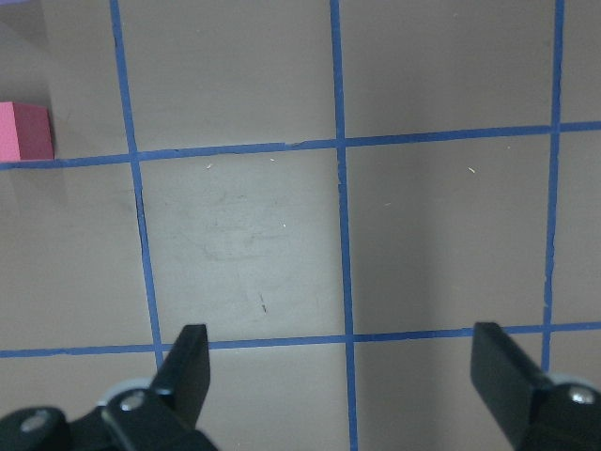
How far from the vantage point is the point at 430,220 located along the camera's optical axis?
51.3cm

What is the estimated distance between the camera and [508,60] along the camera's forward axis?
47.7 cm

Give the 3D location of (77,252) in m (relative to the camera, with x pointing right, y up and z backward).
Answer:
(-0.279, -0.034, -0.530)

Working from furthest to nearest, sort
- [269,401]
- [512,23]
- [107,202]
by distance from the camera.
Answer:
[269,401], [107,202], [512,23]

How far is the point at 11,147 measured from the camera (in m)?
0.450

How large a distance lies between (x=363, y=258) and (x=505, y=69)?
262mm

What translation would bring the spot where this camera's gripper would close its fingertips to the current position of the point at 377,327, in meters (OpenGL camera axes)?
(0.074, -0.088, -0.381)

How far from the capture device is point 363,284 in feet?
1.739

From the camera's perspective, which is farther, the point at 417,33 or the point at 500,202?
the point at 500,202

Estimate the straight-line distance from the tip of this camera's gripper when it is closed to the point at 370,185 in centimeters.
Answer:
36.3

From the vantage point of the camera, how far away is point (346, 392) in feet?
1.829

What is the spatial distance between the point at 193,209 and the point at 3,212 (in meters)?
0.230

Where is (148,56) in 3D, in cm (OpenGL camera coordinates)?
(-17.6, 18.5, -48.5)

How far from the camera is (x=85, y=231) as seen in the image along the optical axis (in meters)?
0.525

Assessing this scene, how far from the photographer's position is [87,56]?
0.486 meters

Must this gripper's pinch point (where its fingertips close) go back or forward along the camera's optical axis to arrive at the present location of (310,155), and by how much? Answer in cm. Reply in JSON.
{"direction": "forward", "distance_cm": 34.3}

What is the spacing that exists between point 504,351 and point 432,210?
403 mm

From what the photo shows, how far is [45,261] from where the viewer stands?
0.533 meters

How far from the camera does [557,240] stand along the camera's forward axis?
1.688ft

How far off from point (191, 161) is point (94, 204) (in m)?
0.128

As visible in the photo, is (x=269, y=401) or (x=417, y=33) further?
(x=269, y=401)

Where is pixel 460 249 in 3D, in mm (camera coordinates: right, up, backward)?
(180, -30, -519)

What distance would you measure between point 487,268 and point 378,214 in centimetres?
14.6

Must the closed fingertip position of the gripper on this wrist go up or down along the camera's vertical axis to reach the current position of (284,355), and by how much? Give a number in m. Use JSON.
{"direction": "down", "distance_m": 0.126}

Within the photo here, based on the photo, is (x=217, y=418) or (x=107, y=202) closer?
(x=107, y=202)

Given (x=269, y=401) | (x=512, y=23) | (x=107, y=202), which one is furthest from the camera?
(x=269, y=401)

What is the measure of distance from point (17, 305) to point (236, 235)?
29.1cm
